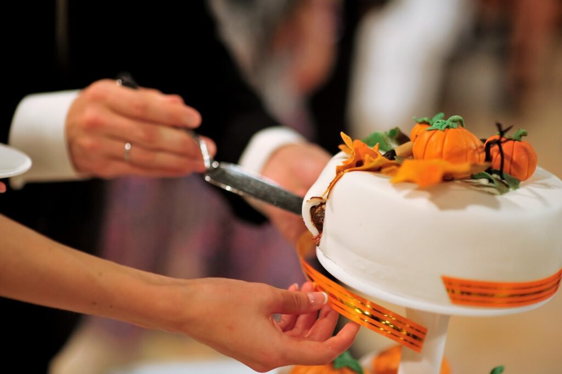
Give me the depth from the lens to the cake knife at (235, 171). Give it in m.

~0.729 m

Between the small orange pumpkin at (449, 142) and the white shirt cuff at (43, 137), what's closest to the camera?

The small orange pumpkin

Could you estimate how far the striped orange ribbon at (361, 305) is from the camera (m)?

~0.537 m

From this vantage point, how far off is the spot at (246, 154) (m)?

~0.860 m

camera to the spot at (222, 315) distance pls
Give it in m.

~0.514 m

